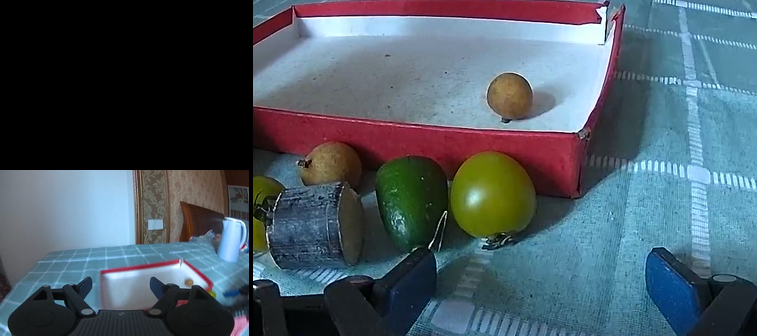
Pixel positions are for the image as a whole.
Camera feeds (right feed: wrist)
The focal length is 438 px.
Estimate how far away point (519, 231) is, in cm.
16.9
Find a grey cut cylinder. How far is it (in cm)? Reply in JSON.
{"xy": [315, 227], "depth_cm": 14.3}
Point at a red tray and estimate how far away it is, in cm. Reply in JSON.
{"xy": [371, 131], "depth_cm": 19.2}
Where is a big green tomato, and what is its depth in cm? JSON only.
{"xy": [492, 195], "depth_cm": 16.2}
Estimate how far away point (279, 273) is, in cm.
15.3
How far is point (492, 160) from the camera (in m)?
0.170
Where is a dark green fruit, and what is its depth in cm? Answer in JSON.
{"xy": [410, 195], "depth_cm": 16.3}
